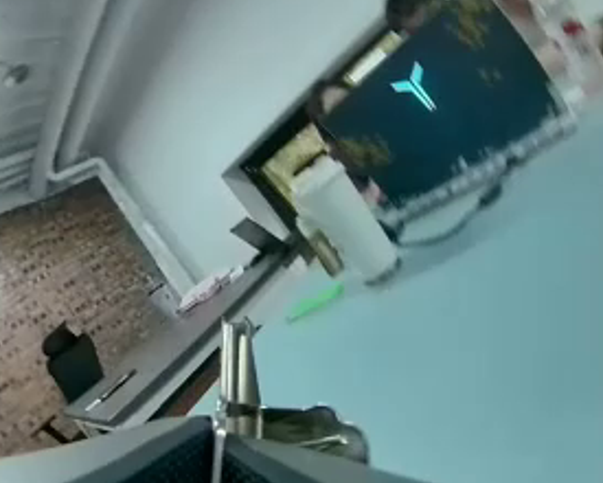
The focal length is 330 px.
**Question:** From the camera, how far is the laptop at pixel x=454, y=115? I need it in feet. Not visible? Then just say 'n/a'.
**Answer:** It's 1.7 feet away.

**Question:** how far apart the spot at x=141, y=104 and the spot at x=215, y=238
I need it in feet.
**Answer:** Estimated: 3.9 feet.

